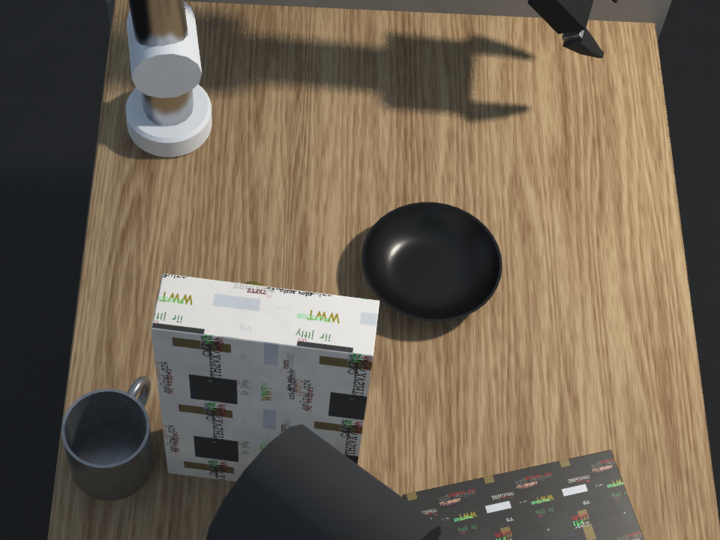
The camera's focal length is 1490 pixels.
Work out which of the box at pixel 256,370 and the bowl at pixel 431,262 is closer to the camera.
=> box
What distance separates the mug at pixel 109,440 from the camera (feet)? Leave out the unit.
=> 4.9
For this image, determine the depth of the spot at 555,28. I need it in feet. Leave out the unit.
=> 5.4
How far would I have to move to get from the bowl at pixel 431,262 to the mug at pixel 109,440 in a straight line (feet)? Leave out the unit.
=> 1.3
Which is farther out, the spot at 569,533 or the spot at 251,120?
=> spot at 251,120
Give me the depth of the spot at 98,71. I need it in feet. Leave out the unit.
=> 8.7
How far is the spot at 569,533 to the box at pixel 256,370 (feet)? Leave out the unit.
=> 1.3
